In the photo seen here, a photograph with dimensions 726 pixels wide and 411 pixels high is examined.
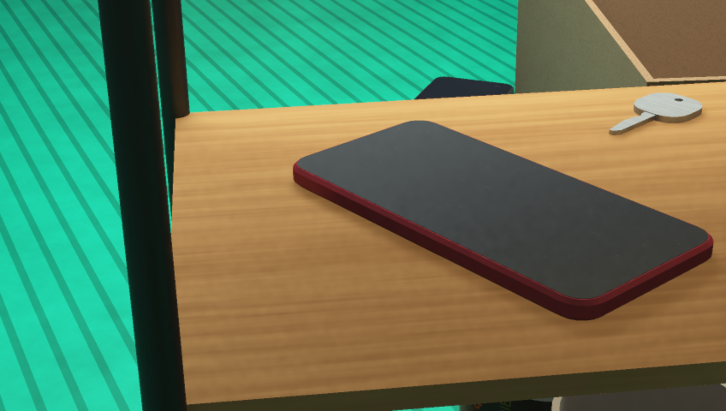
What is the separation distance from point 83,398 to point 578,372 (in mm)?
405

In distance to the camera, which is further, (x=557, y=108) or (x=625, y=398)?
(x=557, y=108)

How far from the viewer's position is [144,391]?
36.9 centimetres

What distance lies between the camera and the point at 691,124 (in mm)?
571

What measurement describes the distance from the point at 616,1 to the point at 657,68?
0.074 meters

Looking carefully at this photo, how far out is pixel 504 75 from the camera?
119.8cm

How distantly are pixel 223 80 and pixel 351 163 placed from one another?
0.703m

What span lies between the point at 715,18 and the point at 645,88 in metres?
0.514

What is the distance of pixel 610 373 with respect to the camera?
1.283 feet

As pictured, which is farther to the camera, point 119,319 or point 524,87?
point 524,87

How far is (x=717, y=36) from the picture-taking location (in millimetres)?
1096

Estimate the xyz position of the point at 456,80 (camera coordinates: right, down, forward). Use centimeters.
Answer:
(8.6, -11.5, 116.4)

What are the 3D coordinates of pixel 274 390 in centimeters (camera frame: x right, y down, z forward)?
(-2.7, 5.6, 38.4)

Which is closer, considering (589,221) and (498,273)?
(498,273)

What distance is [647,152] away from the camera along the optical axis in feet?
1.781

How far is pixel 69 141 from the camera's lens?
3.503 feet

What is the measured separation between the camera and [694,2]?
1.082 metres
